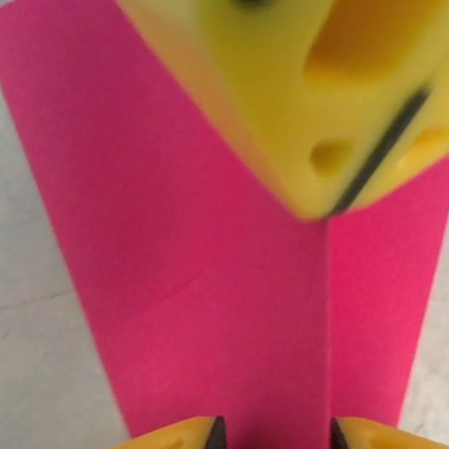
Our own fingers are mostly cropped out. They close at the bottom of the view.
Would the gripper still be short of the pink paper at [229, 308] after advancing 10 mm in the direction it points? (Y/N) Y.
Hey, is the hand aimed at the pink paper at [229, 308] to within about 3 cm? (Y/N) Y.
